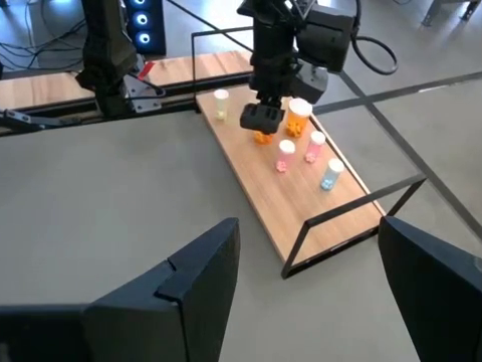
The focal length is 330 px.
[request] Along the approach axis, how far is the round white cap at column 335, row 165 ahead of the jaws? I need it in cm.
[reply] 42.0 cm
[request] Figure out whether the round white cap at column 335, row 165 lies left or right of the hand.
[reply] right
